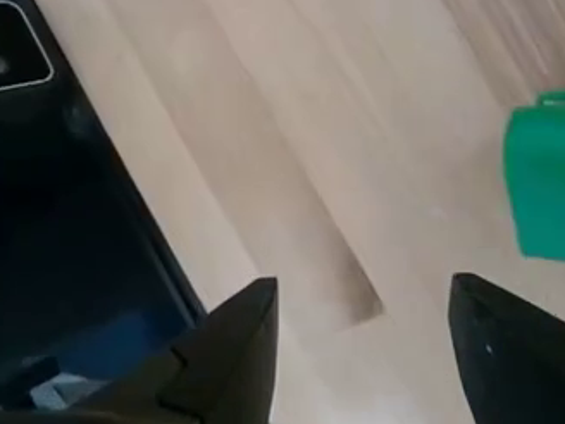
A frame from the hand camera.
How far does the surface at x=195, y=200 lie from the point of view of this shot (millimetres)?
229 millimetres
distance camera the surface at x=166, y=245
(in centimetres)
25.5 centimetres
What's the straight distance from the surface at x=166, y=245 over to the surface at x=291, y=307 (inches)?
2.9 inches
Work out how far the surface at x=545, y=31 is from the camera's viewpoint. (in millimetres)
124 millimetres
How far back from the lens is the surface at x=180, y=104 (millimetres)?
217 millimetres
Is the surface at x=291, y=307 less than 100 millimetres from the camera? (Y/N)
N
